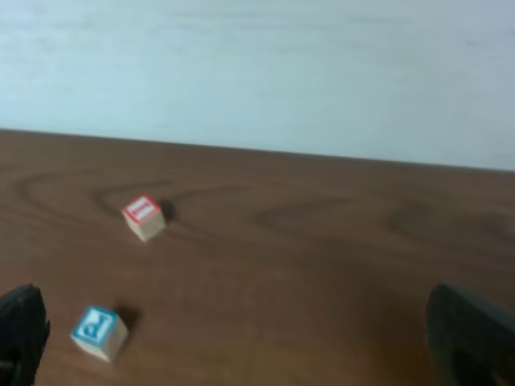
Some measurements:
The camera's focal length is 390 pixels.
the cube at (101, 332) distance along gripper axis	16.2cm
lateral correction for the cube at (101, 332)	Left
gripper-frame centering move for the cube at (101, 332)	Left by 10.6cm, then down by 17.8cm
